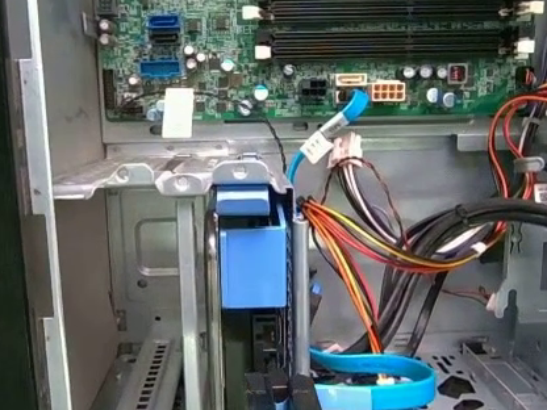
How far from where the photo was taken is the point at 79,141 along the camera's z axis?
26.0 centimetres

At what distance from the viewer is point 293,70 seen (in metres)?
0.30

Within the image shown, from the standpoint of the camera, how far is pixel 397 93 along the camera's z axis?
297 millimetres

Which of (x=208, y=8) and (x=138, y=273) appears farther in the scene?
(x=138, y=273)

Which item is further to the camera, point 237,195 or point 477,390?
point 477,390

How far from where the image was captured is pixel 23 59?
0.14 metres

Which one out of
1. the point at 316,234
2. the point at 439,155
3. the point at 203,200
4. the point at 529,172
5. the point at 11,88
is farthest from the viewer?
the point at 439,155

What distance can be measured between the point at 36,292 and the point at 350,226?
0.15 metres

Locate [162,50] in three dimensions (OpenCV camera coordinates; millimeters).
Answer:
(-63, -88, 290)

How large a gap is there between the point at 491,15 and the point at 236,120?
15.5 centimetres

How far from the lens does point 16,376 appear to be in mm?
152

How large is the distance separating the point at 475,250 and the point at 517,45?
113mm

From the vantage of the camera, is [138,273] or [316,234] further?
[138,273]

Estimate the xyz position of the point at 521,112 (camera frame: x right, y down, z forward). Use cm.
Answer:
(14.5, -5.4, 31.0)

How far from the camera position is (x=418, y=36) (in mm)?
295

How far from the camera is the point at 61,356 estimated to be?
0.525ft

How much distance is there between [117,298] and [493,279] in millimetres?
242

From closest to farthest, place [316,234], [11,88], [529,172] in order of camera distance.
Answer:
1. [11,88]
2. [316,234]
3. [529,172]

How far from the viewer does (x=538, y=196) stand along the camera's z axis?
0.29 m

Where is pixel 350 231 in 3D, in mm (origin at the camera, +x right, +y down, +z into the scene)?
(38, 13, 262)

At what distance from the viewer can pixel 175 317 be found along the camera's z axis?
333 mm
